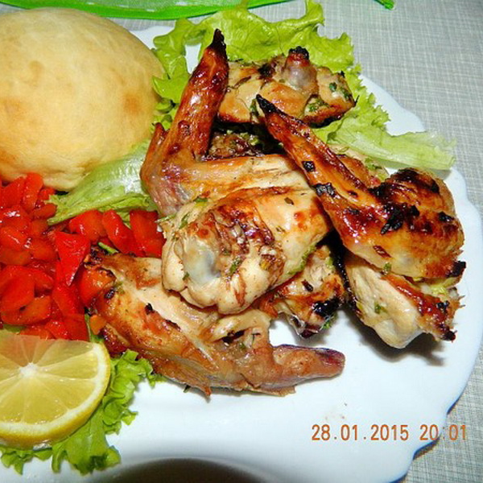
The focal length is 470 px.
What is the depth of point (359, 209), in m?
0.152
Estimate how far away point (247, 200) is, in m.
0.160
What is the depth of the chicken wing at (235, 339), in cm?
17.3
